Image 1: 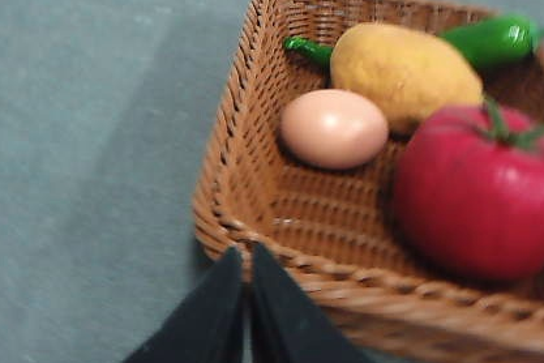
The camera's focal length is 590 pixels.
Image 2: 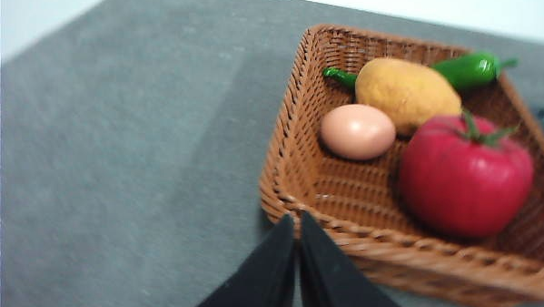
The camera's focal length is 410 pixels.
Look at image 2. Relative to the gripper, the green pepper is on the right.
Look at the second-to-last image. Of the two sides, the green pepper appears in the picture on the right.
